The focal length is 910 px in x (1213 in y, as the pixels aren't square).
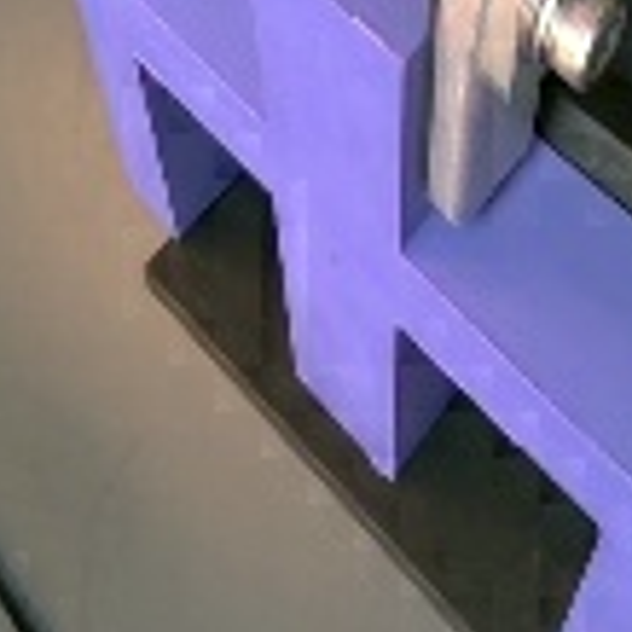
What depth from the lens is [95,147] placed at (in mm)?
291

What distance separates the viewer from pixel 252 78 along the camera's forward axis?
0.163 m

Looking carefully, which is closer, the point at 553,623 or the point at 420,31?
the point at 420,31

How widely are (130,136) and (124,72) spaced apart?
1.9cm

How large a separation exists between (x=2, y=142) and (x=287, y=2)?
213 mm

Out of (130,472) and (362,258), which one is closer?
(362,258)

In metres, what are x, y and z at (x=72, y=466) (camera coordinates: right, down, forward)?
(-0.084, 0.039, 0.318)

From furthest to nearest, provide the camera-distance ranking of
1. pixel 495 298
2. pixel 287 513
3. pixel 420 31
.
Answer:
pixel 287 513 → pixel 495 298 → pixel 420 31

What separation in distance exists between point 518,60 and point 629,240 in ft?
0.137

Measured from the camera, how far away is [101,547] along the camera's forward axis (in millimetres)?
314

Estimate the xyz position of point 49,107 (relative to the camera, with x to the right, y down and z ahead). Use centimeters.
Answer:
(-8.8, -5.2, 30.1)

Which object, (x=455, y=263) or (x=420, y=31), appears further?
(x=455, y=263)

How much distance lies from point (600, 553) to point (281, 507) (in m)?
0.130

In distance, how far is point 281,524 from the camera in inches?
10.44

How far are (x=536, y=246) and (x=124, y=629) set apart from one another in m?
0.214

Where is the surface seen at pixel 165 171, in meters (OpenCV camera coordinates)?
(-0.035, -0.026, 0.213)

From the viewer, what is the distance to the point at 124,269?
0.953 feet

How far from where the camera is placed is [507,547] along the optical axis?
195mm

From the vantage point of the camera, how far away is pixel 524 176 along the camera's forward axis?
151 mm

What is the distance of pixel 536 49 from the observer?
4.49 inches

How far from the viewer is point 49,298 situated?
0.314 metres

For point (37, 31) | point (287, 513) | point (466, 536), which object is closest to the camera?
point (466, 536)

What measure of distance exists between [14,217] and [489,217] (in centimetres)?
21.8
